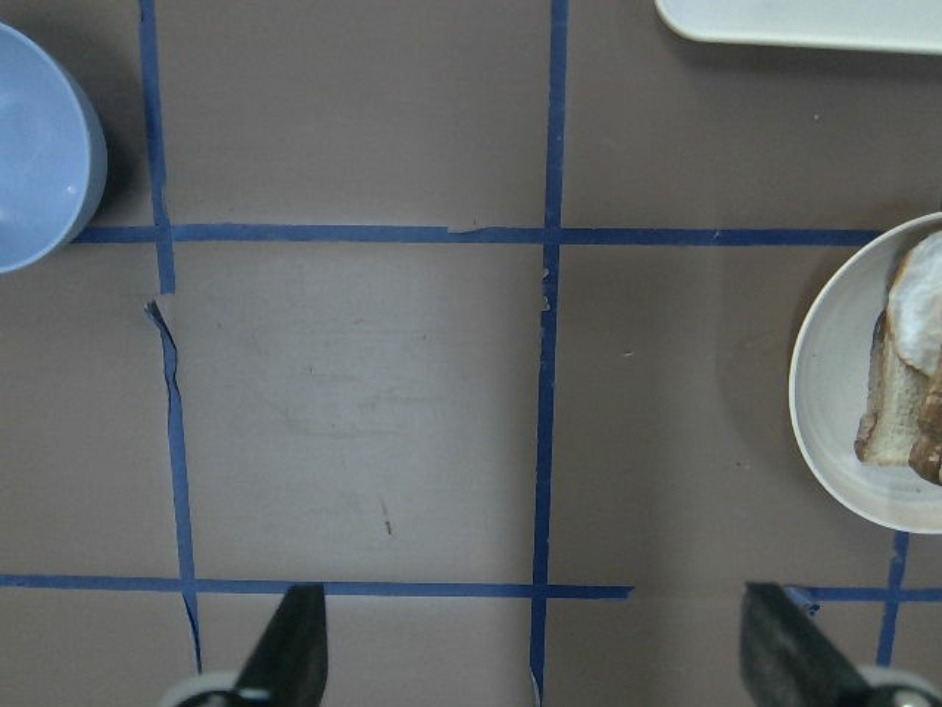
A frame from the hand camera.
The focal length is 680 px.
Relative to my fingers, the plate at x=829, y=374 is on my right.
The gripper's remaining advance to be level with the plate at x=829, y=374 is 274 millimetres.
